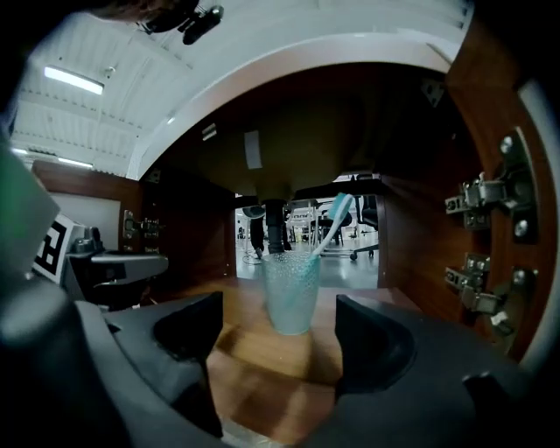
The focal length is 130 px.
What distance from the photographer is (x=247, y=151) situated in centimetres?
19.7

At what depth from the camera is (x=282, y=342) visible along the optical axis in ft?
0.422

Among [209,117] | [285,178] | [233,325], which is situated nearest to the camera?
[209,117]

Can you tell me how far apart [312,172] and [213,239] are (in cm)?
41.0

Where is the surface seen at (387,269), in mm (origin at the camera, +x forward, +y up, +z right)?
(301, -111, 300)

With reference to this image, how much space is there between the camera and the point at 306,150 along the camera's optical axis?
7.29 inches

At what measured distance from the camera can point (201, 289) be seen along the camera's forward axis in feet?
0.925

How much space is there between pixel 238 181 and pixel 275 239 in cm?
14.9

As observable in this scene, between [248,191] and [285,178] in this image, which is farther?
[248,191]

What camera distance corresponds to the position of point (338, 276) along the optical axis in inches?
30.81

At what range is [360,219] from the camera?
3.807 feet

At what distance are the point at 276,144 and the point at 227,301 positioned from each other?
0.294 metres

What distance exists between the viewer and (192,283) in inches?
12.63

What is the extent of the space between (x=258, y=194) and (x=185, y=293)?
0.926 feet

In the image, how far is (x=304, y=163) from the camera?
20.9 cm

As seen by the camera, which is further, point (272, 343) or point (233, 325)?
point (233, 325)

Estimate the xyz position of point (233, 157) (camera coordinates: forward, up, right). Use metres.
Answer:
(0.211, 0.131, -0.084)
